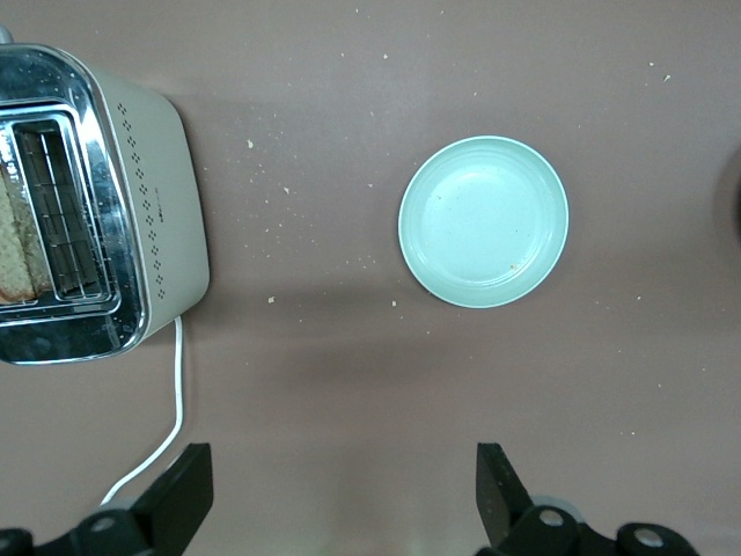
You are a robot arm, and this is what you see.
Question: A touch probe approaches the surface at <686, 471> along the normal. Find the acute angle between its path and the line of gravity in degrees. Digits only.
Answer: 0

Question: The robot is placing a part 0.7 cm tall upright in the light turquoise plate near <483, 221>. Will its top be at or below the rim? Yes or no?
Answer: Yes.

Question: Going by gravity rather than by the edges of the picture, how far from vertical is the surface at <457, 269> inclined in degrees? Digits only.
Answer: 86

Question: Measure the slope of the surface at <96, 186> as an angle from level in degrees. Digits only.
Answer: 7

